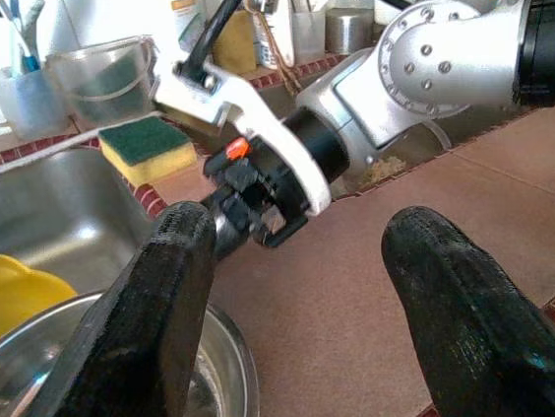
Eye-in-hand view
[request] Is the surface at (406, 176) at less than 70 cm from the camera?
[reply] Yep.
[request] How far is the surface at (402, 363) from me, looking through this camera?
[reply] 20.5 cm.
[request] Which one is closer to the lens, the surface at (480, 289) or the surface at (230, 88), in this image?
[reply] The surface at (480, 289).
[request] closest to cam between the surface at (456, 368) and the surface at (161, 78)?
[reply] The surface at (456, 368).
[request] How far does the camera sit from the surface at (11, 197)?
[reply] 47.3 cm.
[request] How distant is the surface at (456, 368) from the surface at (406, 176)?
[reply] 29.8 cm.
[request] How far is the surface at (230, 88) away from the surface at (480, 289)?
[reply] 16.3 cm.
